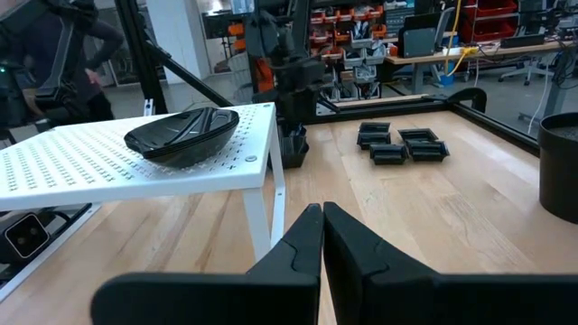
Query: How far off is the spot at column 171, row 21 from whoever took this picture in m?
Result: 4.314m
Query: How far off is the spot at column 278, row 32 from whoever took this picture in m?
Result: 0.506m
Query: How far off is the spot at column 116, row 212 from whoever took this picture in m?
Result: 0.457m
